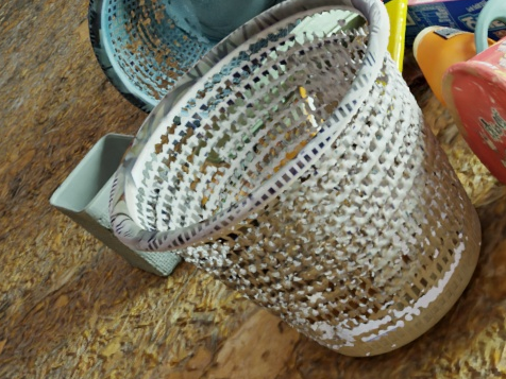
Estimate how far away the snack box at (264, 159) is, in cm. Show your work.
Endpoints: (217, 190), (324, 110)
Actual size: about 12.4 cm
Size in the image = sqrt((324 - 217)^2 + (190 - 110)^2) = 134 px
Focal length: about 980 px
Depth = focal length * actual size / size in the image = 980 * 12.4 / 134 = 90.7 cm
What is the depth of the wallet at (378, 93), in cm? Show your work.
Endpoints: (298, 130), (431, 130)
Actual size: about 12.5 cm
Size in the image = 431 - 298 = 133 px
Depth = focal length * actual size / size in the image = 980 * 12.5 / 133 = 92.1 cm
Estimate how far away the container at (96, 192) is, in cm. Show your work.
Endpoints: (66, 177), (180, 261)
Actual size: about 13.6 cm
Size in the image = sqrt((180 - 66)^2 + (261 - 177)^2) = 142 px
Depth = focal length * actual size / size in the image = 980 * 13.6 / 142 = 93.9 cm
